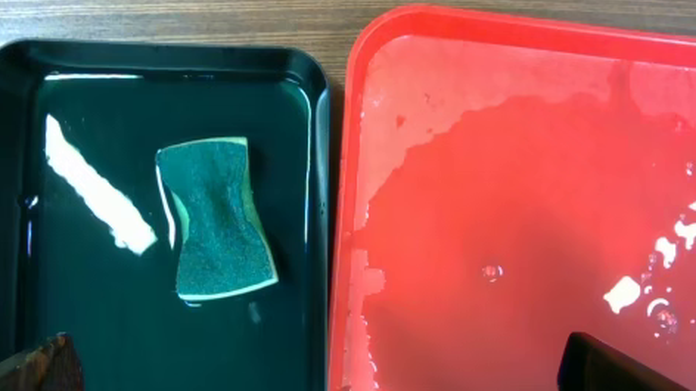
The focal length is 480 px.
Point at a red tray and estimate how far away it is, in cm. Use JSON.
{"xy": [565, 202], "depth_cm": 31.8}
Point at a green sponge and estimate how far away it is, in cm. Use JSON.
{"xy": [224, 260], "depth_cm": 26.9}
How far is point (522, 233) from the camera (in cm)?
31.4
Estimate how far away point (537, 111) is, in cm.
31.9
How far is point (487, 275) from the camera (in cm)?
31.1
